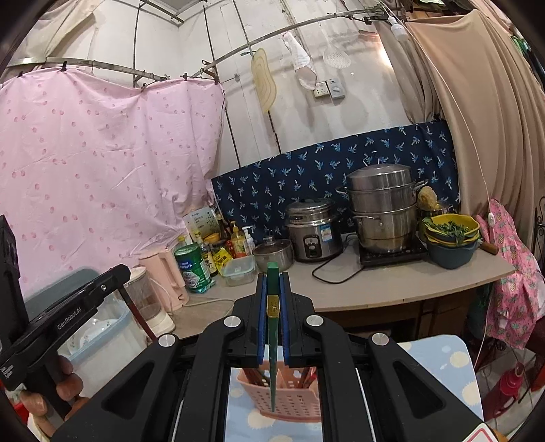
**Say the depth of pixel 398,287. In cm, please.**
approx. 59.1 centimetres

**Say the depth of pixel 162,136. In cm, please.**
approx. 94.6 centimetres

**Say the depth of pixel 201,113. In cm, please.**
approx. 110.7 centimetres

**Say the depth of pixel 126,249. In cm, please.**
approx. 72.0 centimetres

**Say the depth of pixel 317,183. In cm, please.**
approx. 110.4 centimetres

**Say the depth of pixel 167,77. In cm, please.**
approx. 94.3 centimetres

